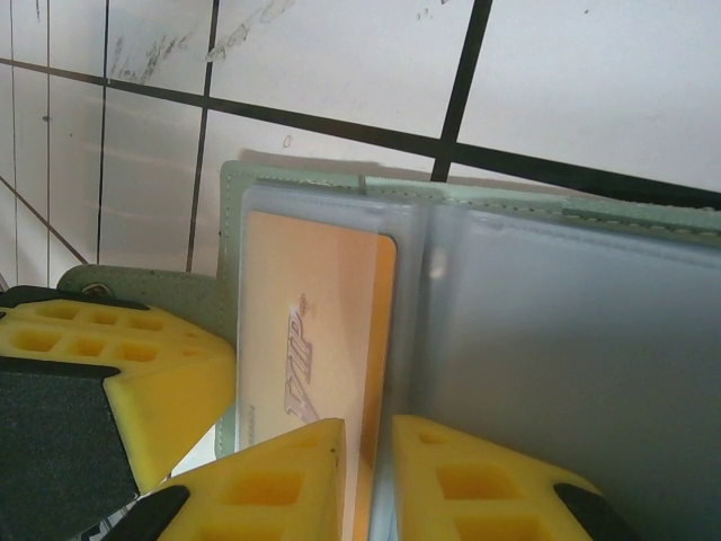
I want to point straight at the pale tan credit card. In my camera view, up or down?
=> up
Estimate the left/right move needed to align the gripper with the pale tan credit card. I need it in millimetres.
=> 12 mm to the left
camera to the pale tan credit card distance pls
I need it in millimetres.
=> approx. 104 mm
